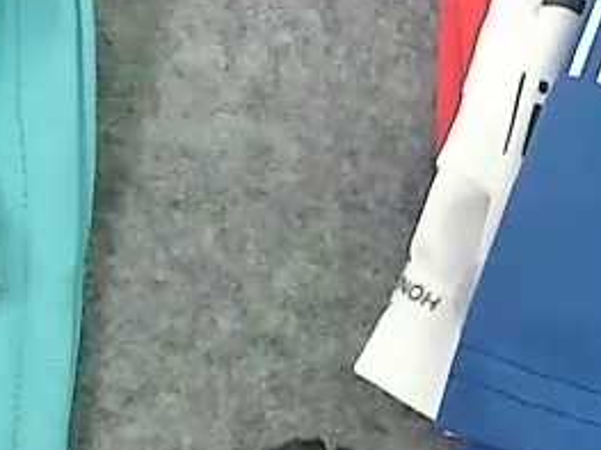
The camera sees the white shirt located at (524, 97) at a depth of 23 cm.
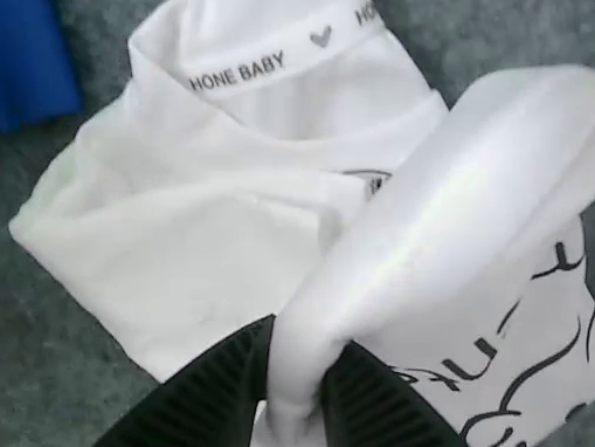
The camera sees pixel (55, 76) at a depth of 15 cm.
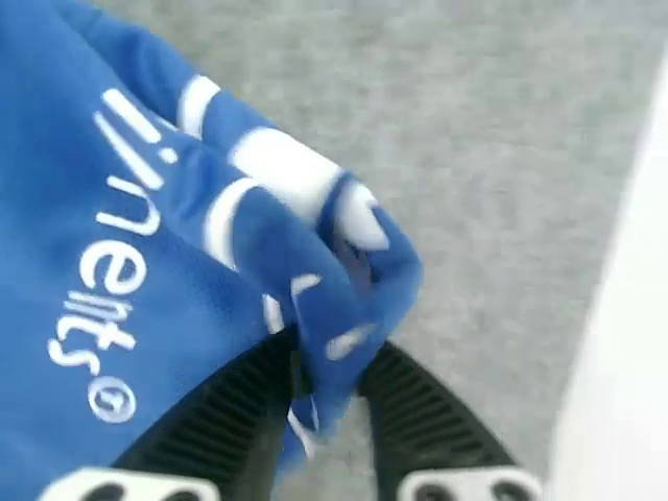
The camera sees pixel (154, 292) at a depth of 14 cm.
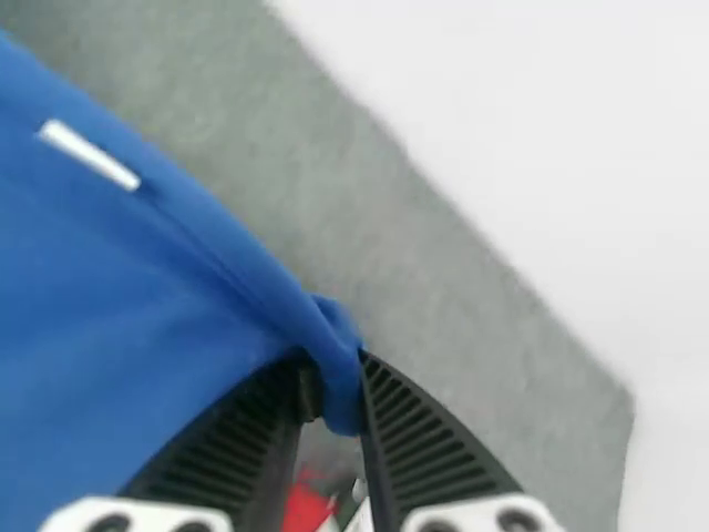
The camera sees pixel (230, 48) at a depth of 32 cm.
